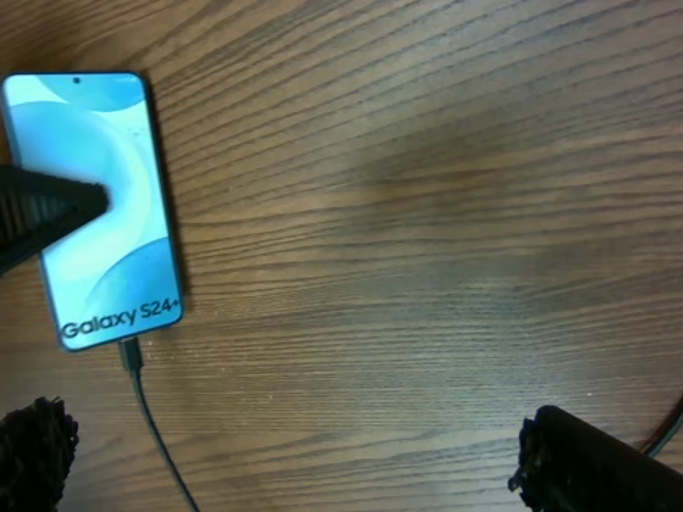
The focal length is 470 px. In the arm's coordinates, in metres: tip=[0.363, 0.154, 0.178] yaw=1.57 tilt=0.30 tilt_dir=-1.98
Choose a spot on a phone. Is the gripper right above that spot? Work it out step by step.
Phone: at (76, 120)
Where the gripper would land: (397, 224)
Offset right in the image: about -0.188 m
Offset up in the image: about 0.055 m
Image right, in the arm's axes = (cos(yaw), sin(yaw)) = (cos(1.57), sin(1.57)) = (0.001, 1.000)
Image up, in the arm's axes = (-sin(yaw), cos(yaw)) = (-1.000, 0.001)
Move = offset right * image right + offset up * image up = -0.188 * (0.001, 1.000) + 0.055 * (-1.000, 0.001) = (-0.055, -0.188) m
Goal = tip + move = (0.363, 0.154) + (-0.055, -0.188) = (0.308, -0.034) m
Distance to move = sqrt((-0.055)^2 + (-0.188)^2) = 0.196 m
Lined up (within 0.02 m)? 0.196 >= 0.02, so no
